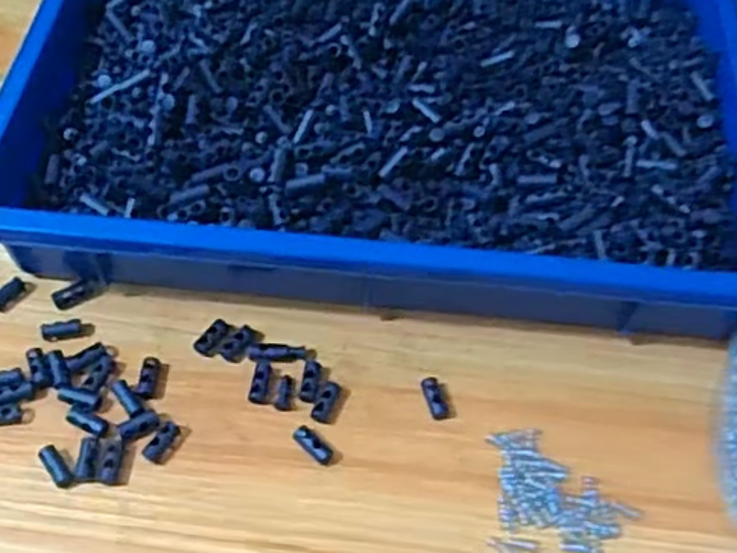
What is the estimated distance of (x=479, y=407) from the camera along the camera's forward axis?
1.285ft

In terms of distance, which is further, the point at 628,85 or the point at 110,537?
the point at 628,85

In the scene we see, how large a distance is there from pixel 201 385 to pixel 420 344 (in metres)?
0.10

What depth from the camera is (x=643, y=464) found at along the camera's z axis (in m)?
0.38

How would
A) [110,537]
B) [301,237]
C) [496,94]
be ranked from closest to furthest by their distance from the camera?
[110,537] < [301,237] < [496,94]

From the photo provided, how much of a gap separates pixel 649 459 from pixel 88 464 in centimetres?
23.9

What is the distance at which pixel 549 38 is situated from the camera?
45.7cm

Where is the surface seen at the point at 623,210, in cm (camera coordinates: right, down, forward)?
(11.8, -3.0, 40.6)

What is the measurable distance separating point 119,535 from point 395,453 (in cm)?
12.0

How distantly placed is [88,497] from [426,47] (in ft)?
0.91

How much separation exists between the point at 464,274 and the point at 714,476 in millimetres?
137

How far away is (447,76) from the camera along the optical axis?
0.45m

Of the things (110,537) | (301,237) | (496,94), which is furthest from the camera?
(496,94)

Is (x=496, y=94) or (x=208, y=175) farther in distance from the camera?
(x=496, y=94)

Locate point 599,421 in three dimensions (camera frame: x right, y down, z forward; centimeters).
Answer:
(10.2, 6.4, 39.0)

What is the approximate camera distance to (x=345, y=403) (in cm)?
39.0

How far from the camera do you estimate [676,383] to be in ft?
1.33

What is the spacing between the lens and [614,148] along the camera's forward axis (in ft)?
1.40

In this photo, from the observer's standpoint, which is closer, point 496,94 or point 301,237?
point 301,237

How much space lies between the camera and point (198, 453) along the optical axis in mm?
371

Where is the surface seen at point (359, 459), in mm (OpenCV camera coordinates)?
(-4, 79, 375)

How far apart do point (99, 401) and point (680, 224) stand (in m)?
0.27

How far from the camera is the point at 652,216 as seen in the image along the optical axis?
1.317ft
